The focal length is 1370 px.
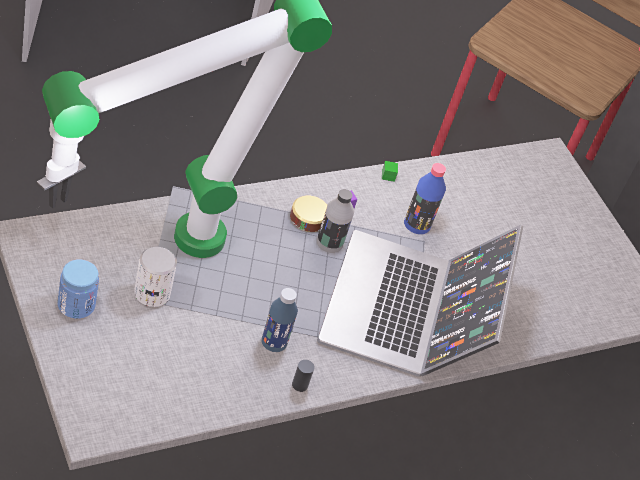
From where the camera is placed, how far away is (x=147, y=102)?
4.198 metres

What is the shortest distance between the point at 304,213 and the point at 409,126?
1.448m

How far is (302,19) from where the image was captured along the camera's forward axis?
2484mm

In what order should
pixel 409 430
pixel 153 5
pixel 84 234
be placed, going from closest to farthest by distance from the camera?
1. pixel 84 234
2. pixel 409 430
3. pixel 153 5

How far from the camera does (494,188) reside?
323.6 cm

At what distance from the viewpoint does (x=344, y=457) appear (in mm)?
3483

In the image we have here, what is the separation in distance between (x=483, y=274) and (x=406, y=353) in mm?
237

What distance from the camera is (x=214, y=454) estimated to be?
3.407 metres

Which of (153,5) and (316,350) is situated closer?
(316,350)

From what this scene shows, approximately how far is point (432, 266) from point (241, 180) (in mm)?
1181

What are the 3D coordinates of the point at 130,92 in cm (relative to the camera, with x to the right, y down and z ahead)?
(-34.4, -26.7, 248.4)

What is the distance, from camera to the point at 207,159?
2767 mm

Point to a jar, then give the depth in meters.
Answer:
[78, 289], 2.657 meters

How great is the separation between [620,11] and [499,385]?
120.9 cm

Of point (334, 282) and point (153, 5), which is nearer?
point (334, 282)

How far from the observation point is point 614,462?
3.654 meters

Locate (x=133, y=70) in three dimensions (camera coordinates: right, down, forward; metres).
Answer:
(-0.338, -0.307, 2.482)

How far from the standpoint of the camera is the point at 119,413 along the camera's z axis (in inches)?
102.33
